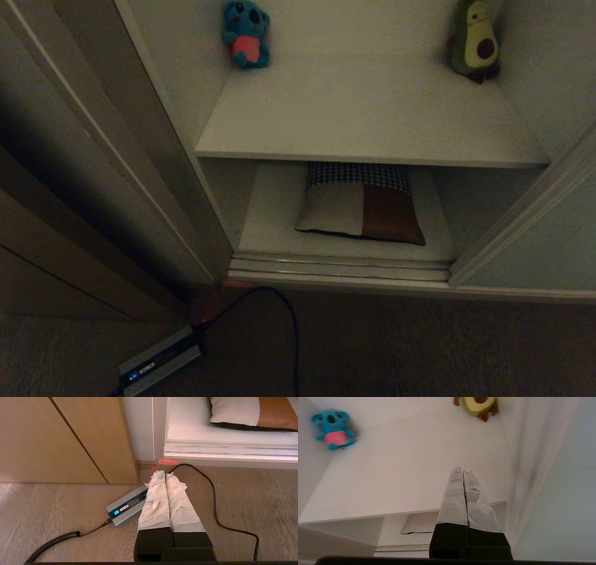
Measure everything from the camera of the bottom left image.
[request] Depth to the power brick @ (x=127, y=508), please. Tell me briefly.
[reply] Looks like 69.4 cm.
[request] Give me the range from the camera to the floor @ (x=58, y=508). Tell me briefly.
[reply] 76.2 cm.
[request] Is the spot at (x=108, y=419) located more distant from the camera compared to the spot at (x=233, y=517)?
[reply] no
